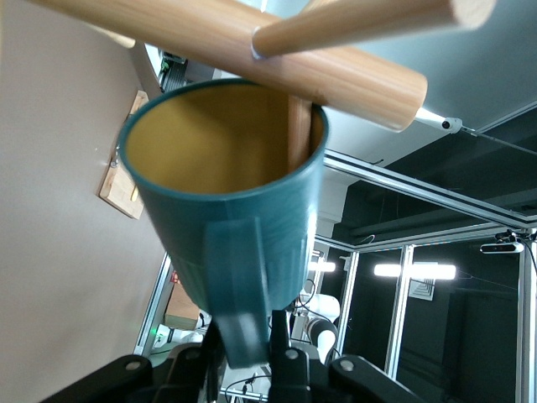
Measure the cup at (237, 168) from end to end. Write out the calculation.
True span ≈ 9.4 cm
Edge pixels: (197, 84), (298, 293)
Span in pixels = sqrt((298 - 197)^2 + (293 - 84)^2) = 232 px
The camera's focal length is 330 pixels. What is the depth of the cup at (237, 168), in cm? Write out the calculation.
Distance from the camera = focal length * true span / span in pixels = 330 * 9.4 / 232 = 13.4 cm
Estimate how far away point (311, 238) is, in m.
0.117
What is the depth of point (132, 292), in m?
1.268
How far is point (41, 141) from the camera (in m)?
0.393
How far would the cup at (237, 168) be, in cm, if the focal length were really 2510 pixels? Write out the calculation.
Distance from the camera = focal length * true span / span in pixels = 2510 * 9.4 / 232 = 101.7 cm
